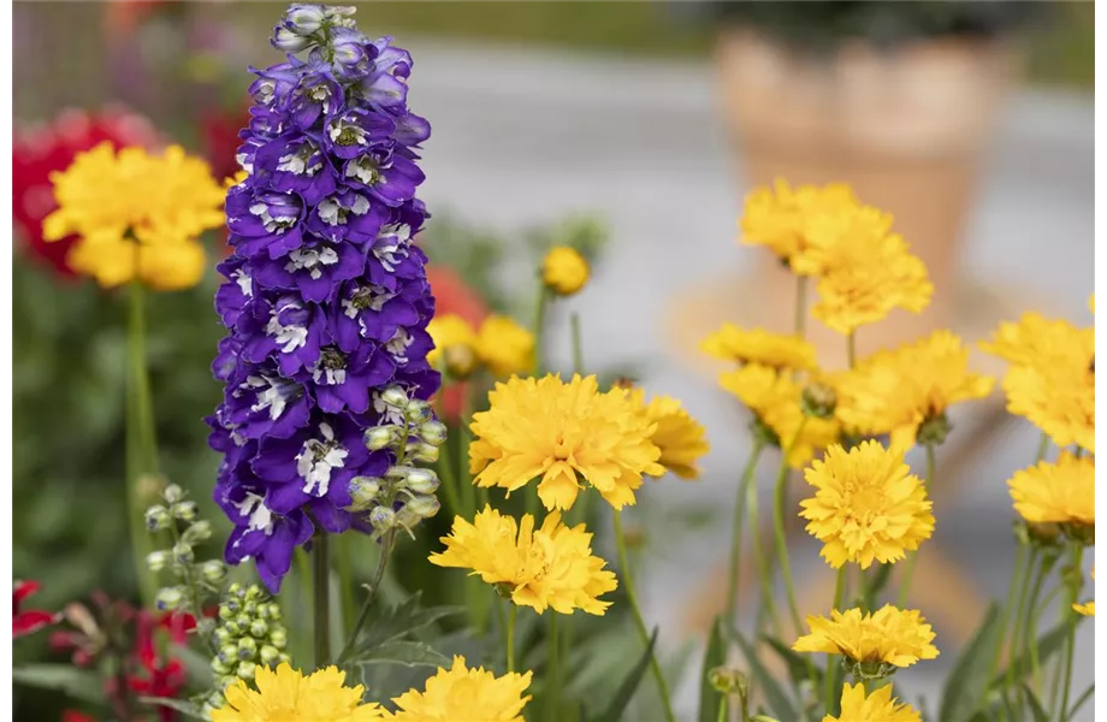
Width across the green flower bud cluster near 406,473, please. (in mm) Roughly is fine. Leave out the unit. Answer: 24
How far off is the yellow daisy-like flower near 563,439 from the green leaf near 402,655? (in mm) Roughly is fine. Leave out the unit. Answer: 81
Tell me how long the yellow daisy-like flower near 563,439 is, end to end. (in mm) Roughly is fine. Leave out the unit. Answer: 53
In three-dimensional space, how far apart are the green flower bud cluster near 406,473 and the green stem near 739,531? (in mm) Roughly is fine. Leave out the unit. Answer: 180
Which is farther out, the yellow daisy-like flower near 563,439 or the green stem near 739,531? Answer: green stem
